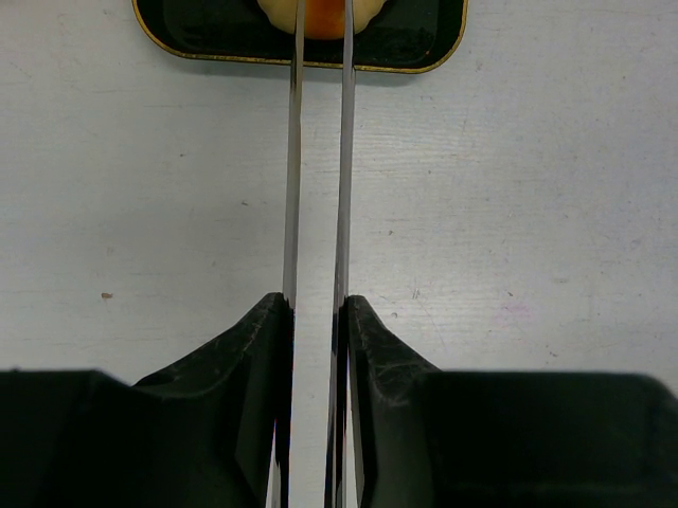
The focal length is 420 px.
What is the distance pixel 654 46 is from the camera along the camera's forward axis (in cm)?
26.5

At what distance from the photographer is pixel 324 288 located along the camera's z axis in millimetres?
274

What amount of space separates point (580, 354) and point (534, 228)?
0.10 meters

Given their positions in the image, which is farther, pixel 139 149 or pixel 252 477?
pixel 139 149

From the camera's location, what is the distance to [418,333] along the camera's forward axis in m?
0.28

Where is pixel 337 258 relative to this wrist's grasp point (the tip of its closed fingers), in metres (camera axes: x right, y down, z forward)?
(0.009, -0.016, 0.121)

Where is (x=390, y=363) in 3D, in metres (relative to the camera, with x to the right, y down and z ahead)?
(0.012, 0.022, 0.085)

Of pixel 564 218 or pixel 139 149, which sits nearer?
pixel 139 149

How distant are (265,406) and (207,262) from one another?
0.18 meters

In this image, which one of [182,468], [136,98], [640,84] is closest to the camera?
[182,468]

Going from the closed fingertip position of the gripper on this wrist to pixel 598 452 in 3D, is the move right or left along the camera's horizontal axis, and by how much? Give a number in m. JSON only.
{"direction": "right", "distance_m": 0.025}

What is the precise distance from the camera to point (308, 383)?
0.28m

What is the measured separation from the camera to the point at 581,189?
277 millimetres

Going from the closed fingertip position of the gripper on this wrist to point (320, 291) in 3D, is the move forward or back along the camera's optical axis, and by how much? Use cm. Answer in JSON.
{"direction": "forward", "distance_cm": 12.4}

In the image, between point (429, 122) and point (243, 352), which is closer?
point (243, 352)

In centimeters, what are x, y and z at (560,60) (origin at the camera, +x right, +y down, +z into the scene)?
(14.6, -12.6, 26.2)

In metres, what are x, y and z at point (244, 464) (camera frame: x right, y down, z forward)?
(-0.017, 0.040, 0.080)

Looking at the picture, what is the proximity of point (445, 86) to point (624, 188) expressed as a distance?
0.14 m

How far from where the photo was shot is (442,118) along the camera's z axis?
26.2 centimetres

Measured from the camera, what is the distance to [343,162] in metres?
0.26

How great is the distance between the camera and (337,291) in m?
0.27

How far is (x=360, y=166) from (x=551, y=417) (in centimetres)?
24.2

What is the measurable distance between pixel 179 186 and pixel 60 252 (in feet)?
0.28

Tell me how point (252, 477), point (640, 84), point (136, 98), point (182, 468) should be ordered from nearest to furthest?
1. point (182, 468)
2. point (252, 477)
3. point (136, 98)
4. point (640, 84)

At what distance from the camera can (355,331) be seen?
107 mm

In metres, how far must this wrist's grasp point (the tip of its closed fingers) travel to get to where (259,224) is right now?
0.13
